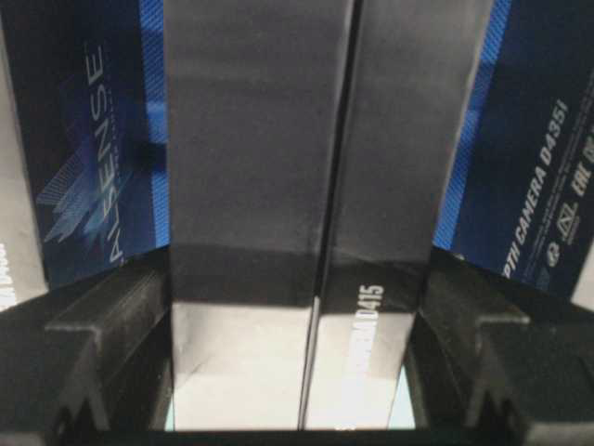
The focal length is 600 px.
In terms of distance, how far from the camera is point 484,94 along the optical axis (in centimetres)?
19.9

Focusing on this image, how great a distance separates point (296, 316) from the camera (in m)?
0.126

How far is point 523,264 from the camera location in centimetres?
15.0

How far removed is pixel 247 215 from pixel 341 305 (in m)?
0.029

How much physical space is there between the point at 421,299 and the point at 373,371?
0.77 inches

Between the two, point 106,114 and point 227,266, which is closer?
point 227,266

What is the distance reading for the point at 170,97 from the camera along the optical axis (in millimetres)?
103

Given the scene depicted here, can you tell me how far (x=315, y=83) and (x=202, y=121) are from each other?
0.068 feet

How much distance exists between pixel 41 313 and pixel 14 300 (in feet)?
0.126

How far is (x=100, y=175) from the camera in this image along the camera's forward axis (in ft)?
0.520

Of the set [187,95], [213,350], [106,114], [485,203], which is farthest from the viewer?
[485,203]

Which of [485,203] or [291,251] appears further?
[485,203]

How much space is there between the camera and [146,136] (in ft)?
0.659

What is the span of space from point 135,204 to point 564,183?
0.416ft

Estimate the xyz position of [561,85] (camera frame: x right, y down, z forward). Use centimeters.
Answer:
(6.1, -3.3, 13.7)

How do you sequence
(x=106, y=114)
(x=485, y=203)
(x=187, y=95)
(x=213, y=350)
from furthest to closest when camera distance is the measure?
(x=485, y=203) > (x=106, y=114) > (x=213, y=350) > (x=187, y=95)

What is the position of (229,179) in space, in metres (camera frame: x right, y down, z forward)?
(-0.012, -0.009, 0.111)

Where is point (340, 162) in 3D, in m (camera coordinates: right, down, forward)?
(0.008, -0.013, 0.109)

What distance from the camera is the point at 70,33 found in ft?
0.434

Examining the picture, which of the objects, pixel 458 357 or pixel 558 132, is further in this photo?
pixel 558 132

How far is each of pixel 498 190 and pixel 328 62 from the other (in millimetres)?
95

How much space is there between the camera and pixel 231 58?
0.327 ft

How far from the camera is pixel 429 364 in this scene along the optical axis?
12.9 centimetres
